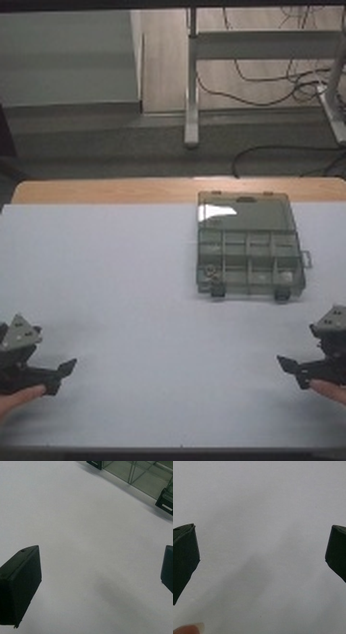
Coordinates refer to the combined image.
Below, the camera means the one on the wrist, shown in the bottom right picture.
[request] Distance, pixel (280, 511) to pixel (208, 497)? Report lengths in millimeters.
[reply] A string stretched from pixel (280, 511) to pixel (208, 497) would measure 82 millimeters.
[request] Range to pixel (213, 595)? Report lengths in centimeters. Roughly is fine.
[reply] The distance between the lens and pixel (213, 595) is 13 centimeters.
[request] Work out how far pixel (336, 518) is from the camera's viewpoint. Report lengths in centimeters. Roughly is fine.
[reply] Seen from the camera, pixel (336, 518) lies at a depth of 16 centimeters.
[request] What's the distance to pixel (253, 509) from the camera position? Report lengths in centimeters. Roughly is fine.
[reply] Relative to the camera, pixel (253, 509) sits at a depth of 17 centimeters.
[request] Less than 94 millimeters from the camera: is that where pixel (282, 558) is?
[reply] no
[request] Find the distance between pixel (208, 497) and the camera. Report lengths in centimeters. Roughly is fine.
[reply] The depth of pixel (208, 497) is 17 centimeters.
